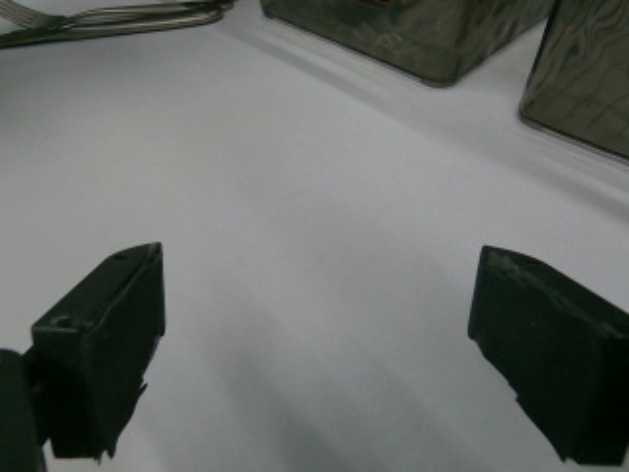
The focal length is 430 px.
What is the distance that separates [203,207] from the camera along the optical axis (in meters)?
0.178

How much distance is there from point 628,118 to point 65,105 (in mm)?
273

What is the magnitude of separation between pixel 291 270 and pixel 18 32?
1.014 feet

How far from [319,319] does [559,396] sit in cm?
7.9

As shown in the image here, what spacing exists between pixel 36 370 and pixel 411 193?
5.68 inches

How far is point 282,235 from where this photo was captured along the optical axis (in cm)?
16.6

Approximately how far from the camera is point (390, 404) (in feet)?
0.405

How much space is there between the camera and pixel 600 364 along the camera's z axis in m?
0.064

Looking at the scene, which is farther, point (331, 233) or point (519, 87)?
point (519, 87)

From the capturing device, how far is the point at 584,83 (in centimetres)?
17.3

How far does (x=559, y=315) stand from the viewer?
7.2 cm

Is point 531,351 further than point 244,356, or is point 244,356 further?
point 244,356

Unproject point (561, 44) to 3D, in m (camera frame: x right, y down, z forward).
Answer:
(0.094, -0.073, 0.172)

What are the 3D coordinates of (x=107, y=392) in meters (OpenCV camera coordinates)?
(-0.033, 0.025, 0.065)

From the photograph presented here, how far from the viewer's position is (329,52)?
9.83 inches

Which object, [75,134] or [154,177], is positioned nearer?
[154,177]

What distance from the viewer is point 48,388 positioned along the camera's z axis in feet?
0.198
